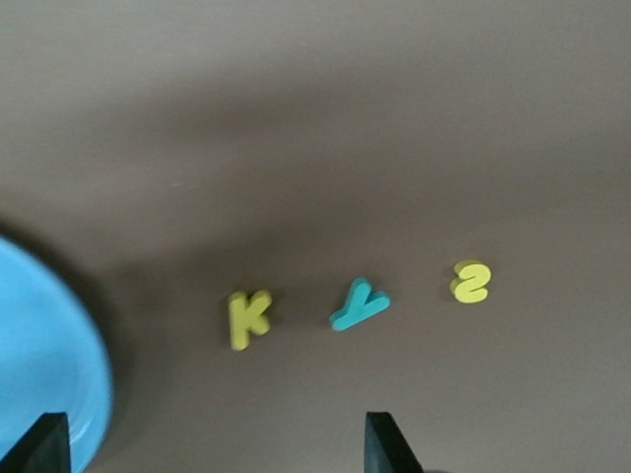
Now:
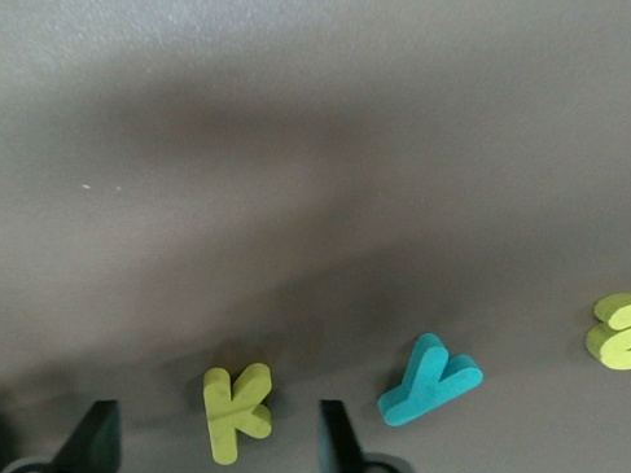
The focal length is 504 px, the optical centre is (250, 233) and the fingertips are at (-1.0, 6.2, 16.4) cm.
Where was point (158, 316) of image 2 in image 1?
[204, 252]
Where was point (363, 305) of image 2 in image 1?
[324, 258]
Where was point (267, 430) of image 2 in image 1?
[266, 329]
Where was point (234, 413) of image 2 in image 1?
[246, 318]
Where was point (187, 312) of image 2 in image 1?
[223, 256]
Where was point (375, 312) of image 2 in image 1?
[330, 263]
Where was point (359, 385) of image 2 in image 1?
[319, 306]
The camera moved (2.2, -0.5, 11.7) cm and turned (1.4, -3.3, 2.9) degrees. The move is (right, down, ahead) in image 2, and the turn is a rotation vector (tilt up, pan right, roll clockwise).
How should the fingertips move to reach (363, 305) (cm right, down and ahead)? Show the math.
Match in image 1: (324, 258)
Lens distortion: small
Corrected for the turn = (324, 258) rotated by (-1.4, 3.3, -2.9) degrees = (356, 266)
Parallax in y = 266 − 305 = -39 px
Pixels from centre = 266 − 233 = 33 px
Depth = (focal length × move down − pixels from centre × move ahead) ÷ parallax = (504 × (-0.5) − 33 × 11.7) ÷ (-39) = (-252 − 386.1) ÷ (-39) = -638.1 ÷ (-39) = 16.4 cm
Right of the camera = (x − centre x) × depth ÷ focal length = (363 − 250) × 16.4 ÷ 504 = 3.7 cm
Down from the camera = (y − centre y) × depth ÷ focal length = (305 − 233) × 16.4 ÷ 504 = 2.3 cm
From the fingertips = (right, down, depth) − fingertips = (3.7, 2.3, 16.4) − (-1.0, 6.2, 16.4) = (4.7, -3.9, 0.0) cm
Between the fingers? no
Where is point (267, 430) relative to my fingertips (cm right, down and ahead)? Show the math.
Match in image 1: (266, 329)
Lens distortion: small
Corrected for the turn = (266, 329) rotated by (-1.4, 3.3, -2.9) degrees = (300, 341)
Parallax in y = 341 − 430 = -89 px
Pixels from centre = 341 − 233 = 108 px
Depth = (focal length × move down − pixels from centre × move ahead) ÷ parallax = (504 × (-0.5) − 108 × 11.7) ÷ (-89) = (-252 − 1263.6) ÷ (-89) = -1515.6 ÷ (-89) = 17.0 cm
Right of the camera = (x − centre x) × depth ÷ focal length = (267 − 250) × 17.0 ÷ 504 = 0.6 cm
Down from the camera = (y − centre y) × depth ÷ focal length = (430 − 233) × 17.0 ÷ 504 = 6.6 cm
From the fingertips = (right, down, depth) − fingertips = (0.6, 6.6, 17.0) − (-1.0, 6.2, 16.4) = (1.6, 0.4, 0.6) cm
Between the fingers? maybe
